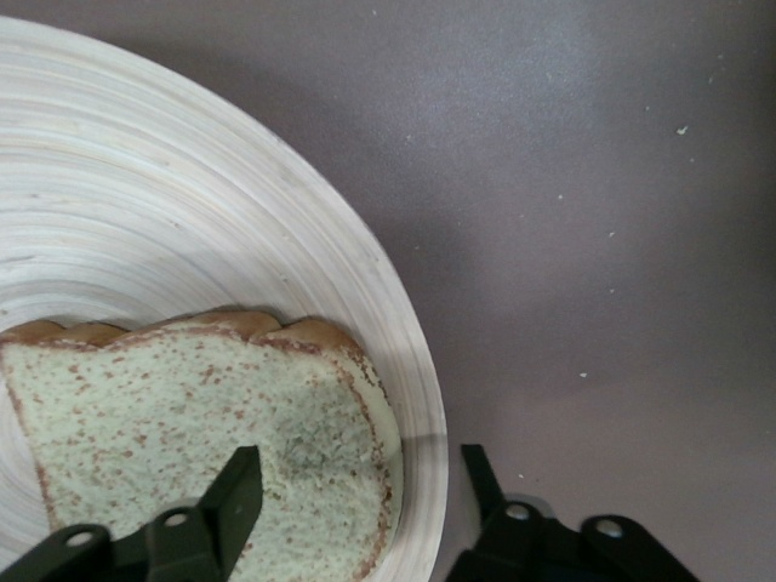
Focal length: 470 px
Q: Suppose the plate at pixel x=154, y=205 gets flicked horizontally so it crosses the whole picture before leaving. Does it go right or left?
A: right
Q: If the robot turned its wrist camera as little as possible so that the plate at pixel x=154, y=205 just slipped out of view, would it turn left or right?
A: right
